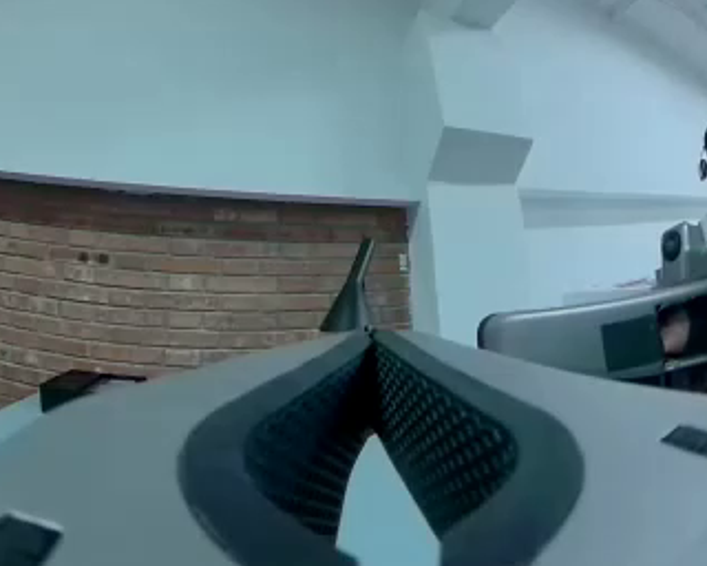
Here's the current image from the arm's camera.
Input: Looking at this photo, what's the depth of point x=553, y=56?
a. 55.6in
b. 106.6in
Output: a. 55.6in
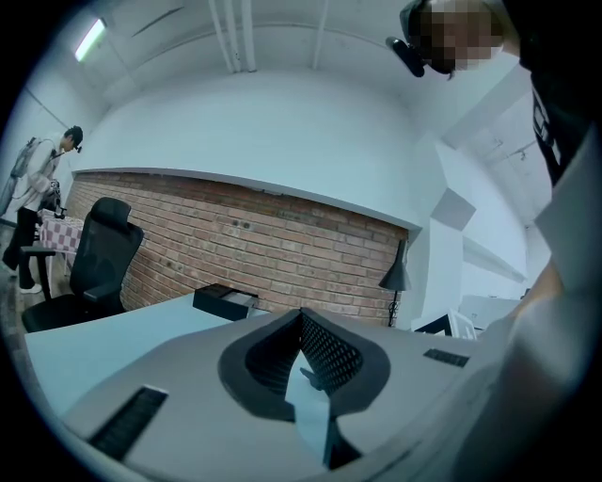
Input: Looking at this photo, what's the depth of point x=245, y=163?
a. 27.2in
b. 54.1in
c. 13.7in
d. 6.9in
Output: a. 27.2in
